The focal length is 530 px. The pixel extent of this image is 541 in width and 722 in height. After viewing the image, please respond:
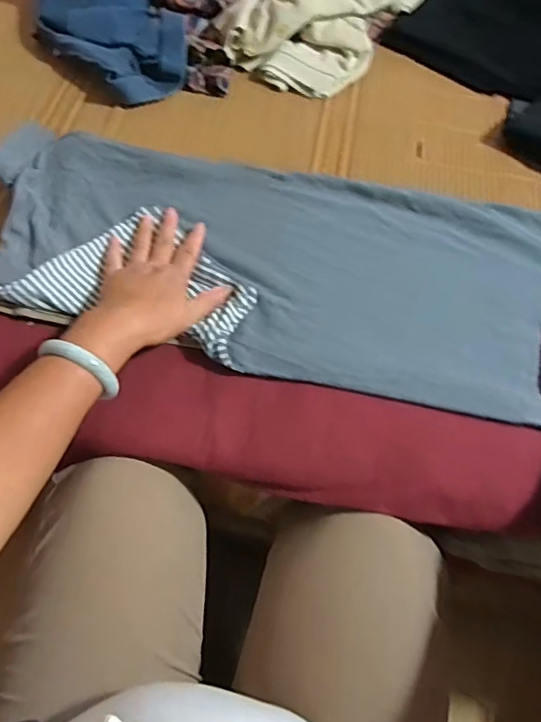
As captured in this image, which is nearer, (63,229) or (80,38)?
(63,229)

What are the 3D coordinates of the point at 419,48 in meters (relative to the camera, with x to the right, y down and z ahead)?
(0.198, -0.426, 0.726)

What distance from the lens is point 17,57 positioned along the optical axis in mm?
681

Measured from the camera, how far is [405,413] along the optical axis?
50.3 cm

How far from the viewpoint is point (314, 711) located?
459mm

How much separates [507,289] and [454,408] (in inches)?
5.90

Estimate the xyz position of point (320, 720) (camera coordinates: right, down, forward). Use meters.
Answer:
(0.036, 0.286, 0.455)

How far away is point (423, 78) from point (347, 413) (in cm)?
50.0

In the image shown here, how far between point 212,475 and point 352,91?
1.712ft

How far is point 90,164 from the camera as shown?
1.910ft

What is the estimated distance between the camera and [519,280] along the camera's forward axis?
22.64 inches

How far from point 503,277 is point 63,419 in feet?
1.476

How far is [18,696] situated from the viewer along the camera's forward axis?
17.46 inches

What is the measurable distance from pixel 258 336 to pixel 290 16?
447 millimetres

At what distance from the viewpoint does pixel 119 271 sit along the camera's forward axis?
52.0cm

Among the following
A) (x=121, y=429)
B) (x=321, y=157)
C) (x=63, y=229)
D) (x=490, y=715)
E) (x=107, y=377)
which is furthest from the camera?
(x=490, y=715)

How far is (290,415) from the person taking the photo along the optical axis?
0.504 metres

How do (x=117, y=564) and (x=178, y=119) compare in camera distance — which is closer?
(x=117, y=564)

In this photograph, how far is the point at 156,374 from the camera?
506 mm

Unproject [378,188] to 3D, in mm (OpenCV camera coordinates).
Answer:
(119, -198, 610)

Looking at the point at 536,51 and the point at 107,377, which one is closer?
the point at 107,377

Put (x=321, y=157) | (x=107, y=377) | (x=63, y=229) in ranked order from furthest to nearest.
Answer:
(x=321, y=157)
(x=63, y=229)
(x=107, y=377)

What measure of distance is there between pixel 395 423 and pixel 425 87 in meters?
0.480
